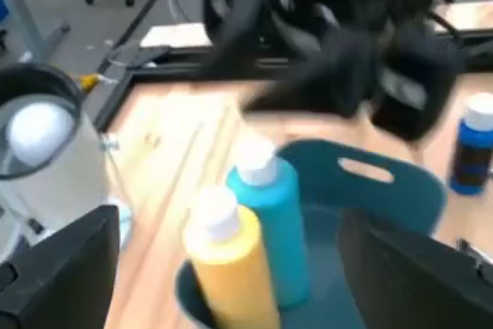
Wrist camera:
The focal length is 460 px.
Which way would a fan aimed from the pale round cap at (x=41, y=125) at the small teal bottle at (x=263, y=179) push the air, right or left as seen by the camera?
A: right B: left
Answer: A
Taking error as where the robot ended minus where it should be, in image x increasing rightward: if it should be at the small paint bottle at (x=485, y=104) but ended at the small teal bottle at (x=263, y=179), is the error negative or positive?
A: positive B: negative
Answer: B
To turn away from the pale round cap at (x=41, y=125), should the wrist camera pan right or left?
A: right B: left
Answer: A
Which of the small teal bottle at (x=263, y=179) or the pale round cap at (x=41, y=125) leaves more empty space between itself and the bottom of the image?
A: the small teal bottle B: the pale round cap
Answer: B
